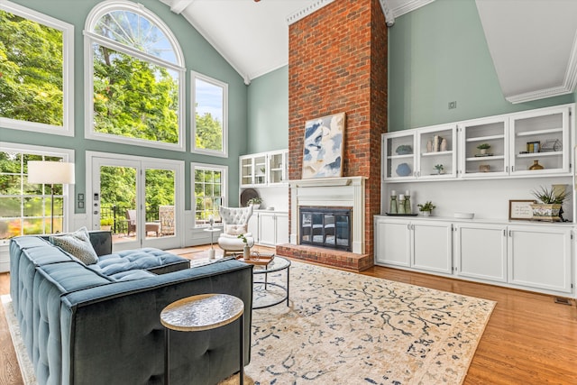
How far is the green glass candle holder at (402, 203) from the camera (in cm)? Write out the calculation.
Endpoints: (402, 194), (402, 214)
Real size ≈ 33.7 cm
Size in the image = 214 - 194 = 20 px
Focal length ≈ 290 px
Distance from the camera = focal length × real size / size in the image = 290 × 33.7 / 20 = 488.6 cm
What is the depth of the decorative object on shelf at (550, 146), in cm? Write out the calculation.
Endpoints: (540, 145), (562, 144)
Real size ≈ 27.9 cm
Size in the image = √((562 - 540)² + (145 - 144)²) = 22 px
Distance from the camera = focal length × real size / size in the image = 290 × 27.9 / 22 = 367.8 cm
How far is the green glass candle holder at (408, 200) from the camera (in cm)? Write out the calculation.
Endpoints: (407, 190), (408, 214)
Real size ≈ 39.7 cm
Size in the image = √((408 - 407)² + (214 - 190)²) = 24 px
Distance from the camera = focal length × real size / size in the image = 290 × 39.7 / 24 = 479.7 cm
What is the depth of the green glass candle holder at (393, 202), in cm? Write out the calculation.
Endpoints: (394, 190), (393, 214)
Real size ≈ 40.3 cm
Size in the image = √((394 - 393)² + (214 - 190)²) = 24 px
Distance from the camera = focal length × real size / size in the image = 290 × 40.3 / 24 = 487.0 cm
